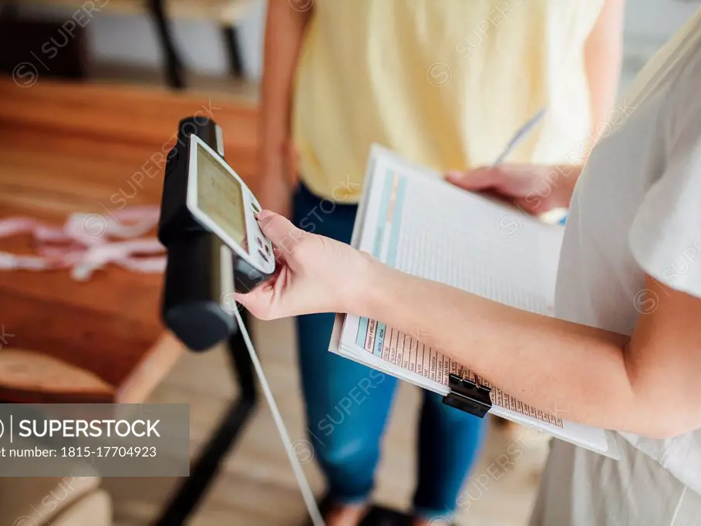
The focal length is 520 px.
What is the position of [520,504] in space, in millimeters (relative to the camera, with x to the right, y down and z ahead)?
(380, 542, 1170)

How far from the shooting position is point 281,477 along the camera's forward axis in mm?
1214

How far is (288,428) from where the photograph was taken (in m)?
1.28

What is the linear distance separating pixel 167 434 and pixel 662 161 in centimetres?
91

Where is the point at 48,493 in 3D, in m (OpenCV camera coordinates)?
(-0.41, 0.31, 0.72)

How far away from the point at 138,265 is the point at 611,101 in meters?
0.74

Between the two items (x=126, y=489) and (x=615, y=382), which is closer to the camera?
(x=615, y=382)

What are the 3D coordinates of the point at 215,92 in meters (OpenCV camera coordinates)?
(-0.50, -0.64, 1.97)

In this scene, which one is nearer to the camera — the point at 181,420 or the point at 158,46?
the point at 181,420

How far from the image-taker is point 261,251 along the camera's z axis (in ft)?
1.18

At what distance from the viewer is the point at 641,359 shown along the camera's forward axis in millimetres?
354

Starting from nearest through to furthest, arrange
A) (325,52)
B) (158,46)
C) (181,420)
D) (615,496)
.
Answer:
(615,496), (325,52), (181,420), (158,46)

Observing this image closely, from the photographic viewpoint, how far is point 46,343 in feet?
2.51

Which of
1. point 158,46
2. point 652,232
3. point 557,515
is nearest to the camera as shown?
point 652,232

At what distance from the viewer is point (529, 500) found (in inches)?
46.3

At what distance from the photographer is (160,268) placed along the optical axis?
0.86 meters

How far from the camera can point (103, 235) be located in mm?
916

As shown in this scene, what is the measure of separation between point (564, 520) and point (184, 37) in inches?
82.2

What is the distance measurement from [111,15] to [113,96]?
1.08 meters

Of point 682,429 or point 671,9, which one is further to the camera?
point 671,9

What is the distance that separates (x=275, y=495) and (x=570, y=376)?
3.16ft

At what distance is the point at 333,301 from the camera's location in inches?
15.6

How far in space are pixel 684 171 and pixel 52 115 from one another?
1259 millimetres
